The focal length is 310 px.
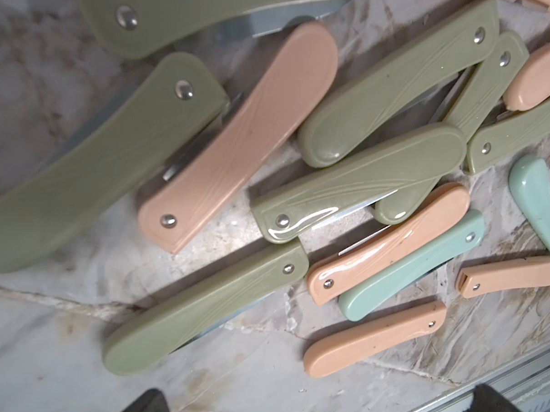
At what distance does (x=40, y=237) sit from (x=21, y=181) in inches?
0.75

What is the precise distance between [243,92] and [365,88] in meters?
0.047

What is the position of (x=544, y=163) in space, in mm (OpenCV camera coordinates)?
(155, -23, 158)

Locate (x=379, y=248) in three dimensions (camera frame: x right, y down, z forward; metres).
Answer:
(0.054, 0.021, 0.150)

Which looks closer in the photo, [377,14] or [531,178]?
[377,14]

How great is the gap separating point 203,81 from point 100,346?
0.117 m

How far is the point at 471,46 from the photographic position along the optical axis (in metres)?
0.123

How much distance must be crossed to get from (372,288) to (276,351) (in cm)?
6.5

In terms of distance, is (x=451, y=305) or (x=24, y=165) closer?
(x=24, y=165)

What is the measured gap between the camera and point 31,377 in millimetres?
143

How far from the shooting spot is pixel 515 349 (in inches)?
9.59

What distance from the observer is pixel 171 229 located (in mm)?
124

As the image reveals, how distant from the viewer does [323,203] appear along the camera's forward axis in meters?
0.130

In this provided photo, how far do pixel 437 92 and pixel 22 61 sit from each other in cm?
15.2

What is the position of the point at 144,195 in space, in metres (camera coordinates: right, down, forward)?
(-0.048, -0.003, 0.126)

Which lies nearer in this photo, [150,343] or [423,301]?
[150,343]

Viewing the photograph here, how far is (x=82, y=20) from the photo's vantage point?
10.6 centimetres

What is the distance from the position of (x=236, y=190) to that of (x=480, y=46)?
0.118m

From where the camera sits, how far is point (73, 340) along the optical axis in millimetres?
141

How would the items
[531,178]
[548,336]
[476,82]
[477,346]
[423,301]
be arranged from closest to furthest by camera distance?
[476,82], [531,178], [423,301], [477,346], [548,336]

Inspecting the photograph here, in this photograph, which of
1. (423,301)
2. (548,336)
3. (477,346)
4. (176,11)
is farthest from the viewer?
(548,336)

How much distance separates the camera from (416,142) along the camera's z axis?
12.5 centimetres

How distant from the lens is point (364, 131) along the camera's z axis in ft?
0.412
